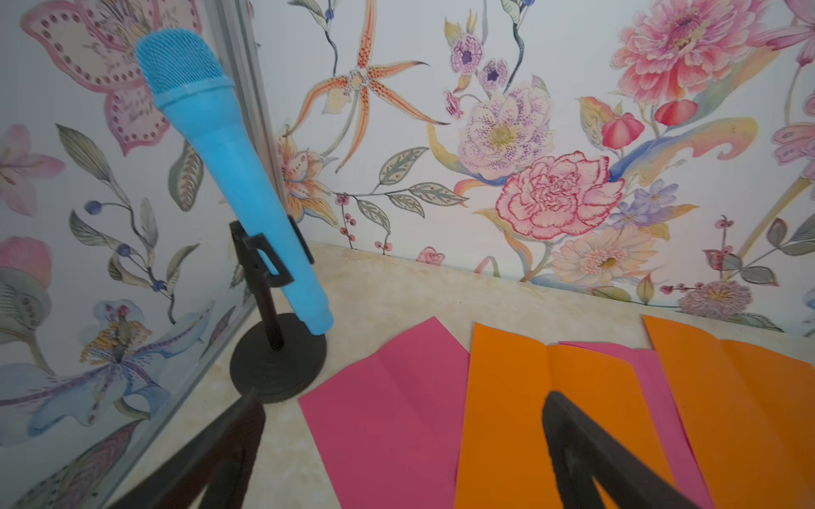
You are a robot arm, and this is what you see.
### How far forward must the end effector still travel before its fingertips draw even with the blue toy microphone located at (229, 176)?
around 0.14 meters

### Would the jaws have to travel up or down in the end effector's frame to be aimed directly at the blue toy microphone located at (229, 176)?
up

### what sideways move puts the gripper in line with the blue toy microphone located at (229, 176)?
0.13 meters left

